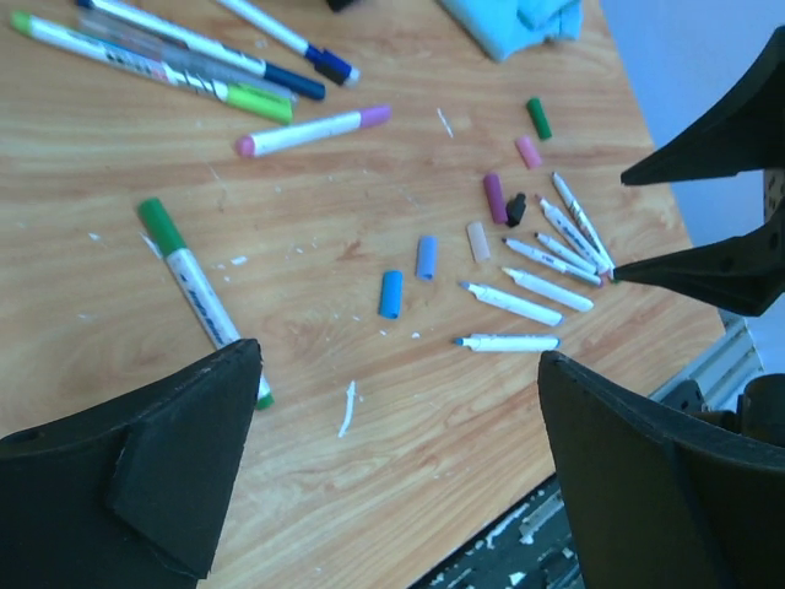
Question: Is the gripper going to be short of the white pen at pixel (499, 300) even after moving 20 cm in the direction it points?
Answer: No.

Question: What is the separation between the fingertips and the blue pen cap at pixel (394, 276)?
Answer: Approx. 17.3 cm.

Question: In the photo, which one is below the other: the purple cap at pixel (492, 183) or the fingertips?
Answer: The fingertips.

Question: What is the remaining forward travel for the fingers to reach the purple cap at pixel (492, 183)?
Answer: Approx. 25.1 cm.

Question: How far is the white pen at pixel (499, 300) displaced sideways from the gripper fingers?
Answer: Right by 7.4 cm.

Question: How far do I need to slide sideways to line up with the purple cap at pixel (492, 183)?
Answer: Right by 7.2 cm.

